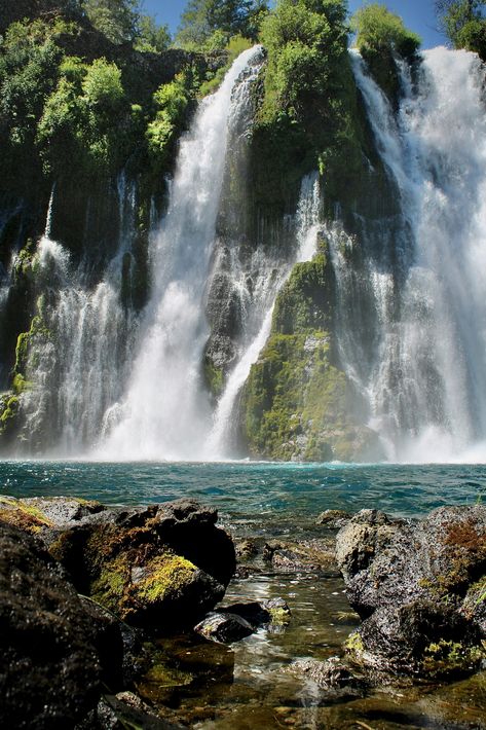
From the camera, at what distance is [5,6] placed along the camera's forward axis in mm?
43281

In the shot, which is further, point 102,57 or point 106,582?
point 102,57

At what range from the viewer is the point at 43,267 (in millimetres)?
36031

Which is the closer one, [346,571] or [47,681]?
[47,681]

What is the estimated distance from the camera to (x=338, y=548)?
6469mm

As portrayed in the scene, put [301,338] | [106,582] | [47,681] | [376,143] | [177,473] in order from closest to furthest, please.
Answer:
[47,681] → [106,582] → [177,473] → [301,338] → [376,143]

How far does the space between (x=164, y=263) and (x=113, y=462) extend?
1396 centimetres

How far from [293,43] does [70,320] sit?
69.3 feet

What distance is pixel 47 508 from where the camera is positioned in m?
8.34

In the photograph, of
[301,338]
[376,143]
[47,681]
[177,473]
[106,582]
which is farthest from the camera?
[376,143]

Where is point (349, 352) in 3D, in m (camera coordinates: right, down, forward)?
(5.73, -0.69, 31.73)

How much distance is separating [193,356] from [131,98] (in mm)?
19025

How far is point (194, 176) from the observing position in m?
36.2

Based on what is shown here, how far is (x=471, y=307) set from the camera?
32.7 m

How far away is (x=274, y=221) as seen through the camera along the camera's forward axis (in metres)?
36.0

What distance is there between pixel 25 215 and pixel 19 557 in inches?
1559

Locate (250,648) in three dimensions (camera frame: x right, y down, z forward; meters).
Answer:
(0.06, 2.24, 4.68)

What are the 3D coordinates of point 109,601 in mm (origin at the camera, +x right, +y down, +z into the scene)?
(-1147, 2034, 5082)

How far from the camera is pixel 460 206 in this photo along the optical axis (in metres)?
34.9

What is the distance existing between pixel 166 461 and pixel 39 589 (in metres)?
25.4

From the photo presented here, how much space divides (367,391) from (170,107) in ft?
72.2

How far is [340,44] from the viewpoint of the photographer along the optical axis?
117 ft

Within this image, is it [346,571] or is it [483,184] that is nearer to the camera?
[346,571]
